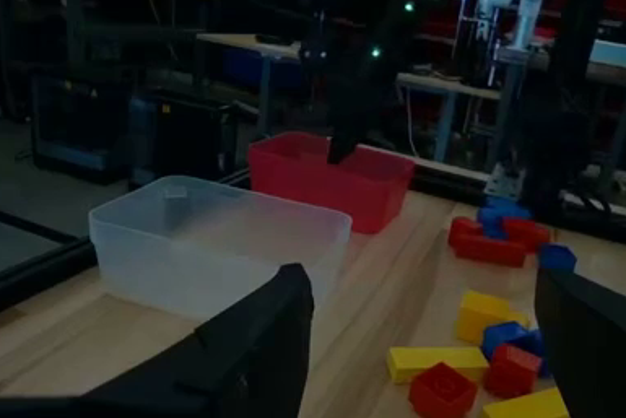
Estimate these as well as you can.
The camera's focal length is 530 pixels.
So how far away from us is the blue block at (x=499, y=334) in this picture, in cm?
Close to 39.9 centimetres.
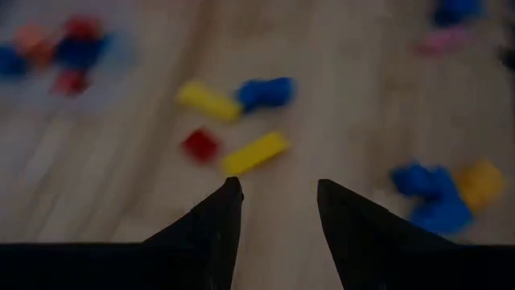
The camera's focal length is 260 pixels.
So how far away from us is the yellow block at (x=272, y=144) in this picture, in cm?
Close to 30.2 centimetres.
